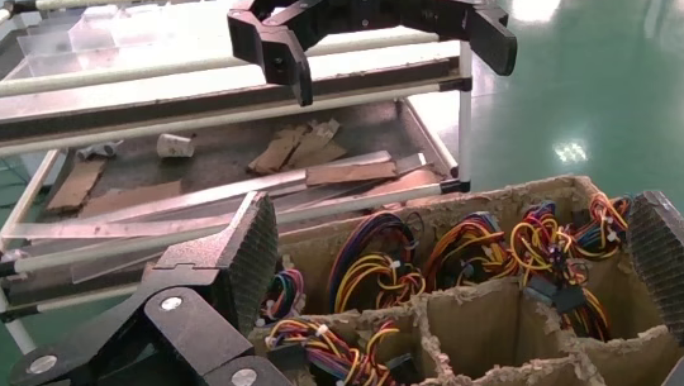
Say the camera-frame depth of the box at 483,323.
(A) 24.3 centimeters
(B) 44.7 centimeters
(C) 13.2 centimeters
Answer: B
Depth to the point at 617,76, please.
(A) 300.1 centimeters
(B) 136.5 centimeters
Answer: A
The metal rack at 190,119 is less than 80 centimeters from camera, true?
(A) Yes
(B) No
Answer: B
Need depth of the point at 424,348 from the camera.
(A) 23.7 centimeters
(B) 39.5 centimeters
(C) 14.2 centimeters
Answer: B
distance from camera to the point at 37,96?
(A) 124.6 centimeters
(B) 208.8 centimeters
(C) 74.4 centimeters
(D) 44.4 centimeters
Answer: A
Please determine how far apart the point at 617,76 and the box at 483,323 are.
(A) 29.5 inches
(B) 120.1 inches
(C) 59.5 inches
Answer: B
